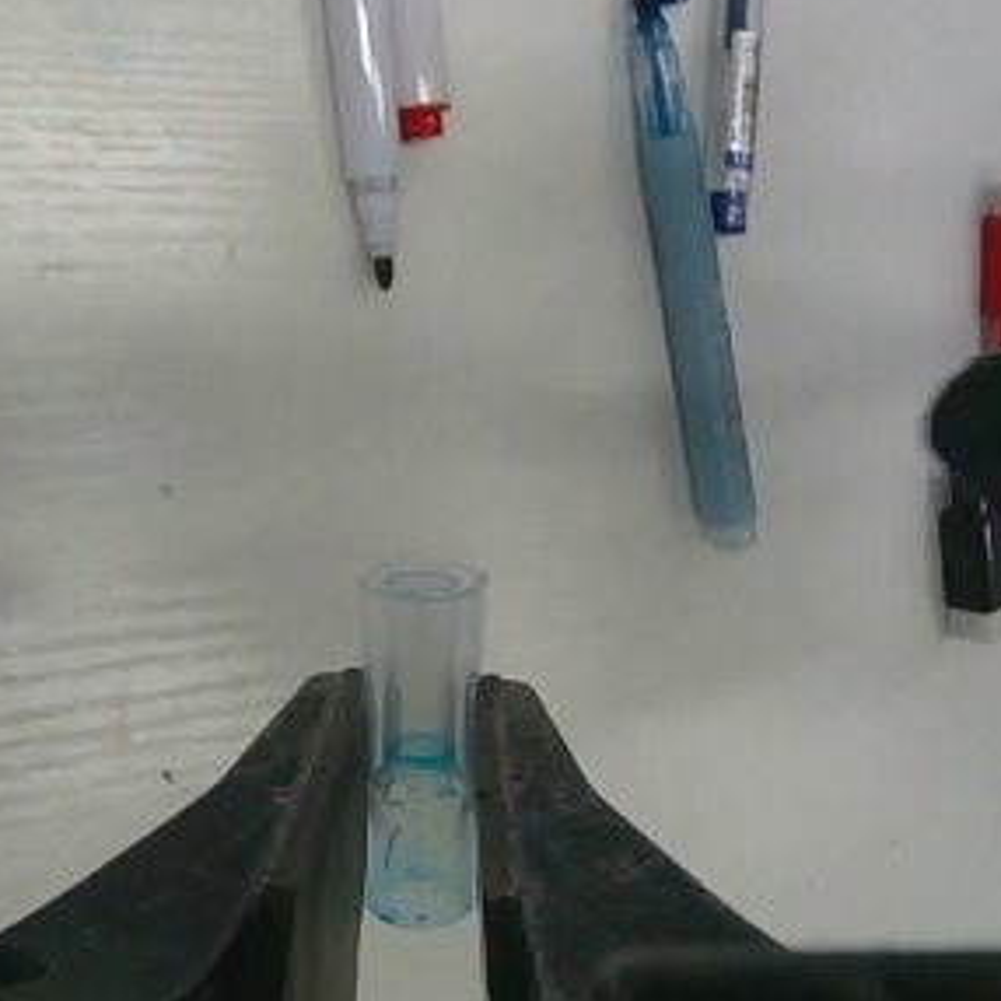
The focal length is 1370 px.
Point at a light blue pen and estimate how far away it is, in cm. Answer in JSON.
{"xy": [670, 162], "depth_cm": 25.0}
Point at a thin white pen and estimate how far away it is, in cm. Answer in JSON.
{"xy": [369, 148], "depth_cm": 21.4}
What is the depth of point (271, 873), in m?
0.09
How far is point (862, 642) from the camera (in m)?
0.31
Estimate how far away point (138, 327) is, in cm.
20.2
